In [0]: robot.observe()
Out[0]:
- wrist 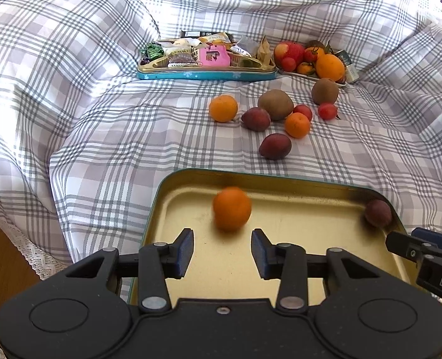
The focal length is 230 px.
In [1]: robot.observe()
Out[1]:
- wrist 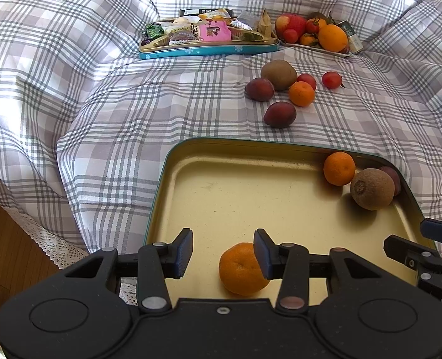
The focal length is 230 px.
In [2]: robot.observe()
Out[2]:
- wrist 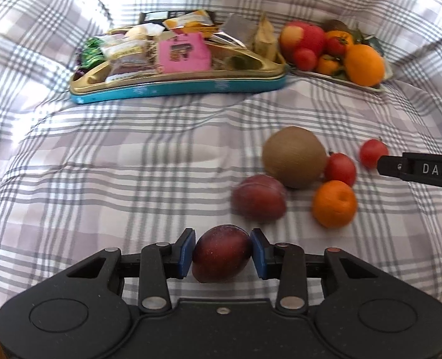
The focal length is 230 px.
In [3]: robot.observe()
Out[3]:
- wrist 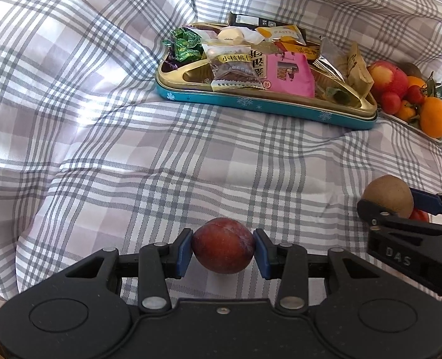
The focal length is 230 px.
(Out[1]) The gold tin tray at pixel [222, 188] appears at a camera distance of 26.4 centimetres.
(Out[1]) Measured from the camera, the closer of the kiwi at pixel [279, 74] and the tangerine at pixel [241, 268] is the tangerine.
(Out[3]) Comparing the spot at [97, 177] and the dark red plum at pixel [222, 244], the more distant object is the spot at [97, 177].
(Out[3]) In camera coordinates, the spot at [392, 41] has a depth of 29.8 centimetres.
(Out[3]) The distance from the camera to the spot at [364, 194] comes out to 19.8 centimetres.
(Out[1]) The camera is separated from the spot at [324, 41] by 42.3 centimetres.
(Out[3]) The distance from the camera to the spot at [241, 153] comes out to 23.3 centimetres.
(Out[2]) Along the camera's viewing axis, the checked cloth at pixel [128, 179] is 20.4 centimetres out.
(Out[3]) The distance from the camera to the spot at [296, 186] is 21.5 centimetres.
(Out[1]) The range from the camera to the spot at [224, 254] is 18.6 centimetres.
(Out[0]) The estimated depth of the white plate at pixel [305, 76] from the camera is 48.1 centimetres.
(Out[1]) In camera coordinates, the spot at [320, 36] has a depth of 42.2 centimetres.
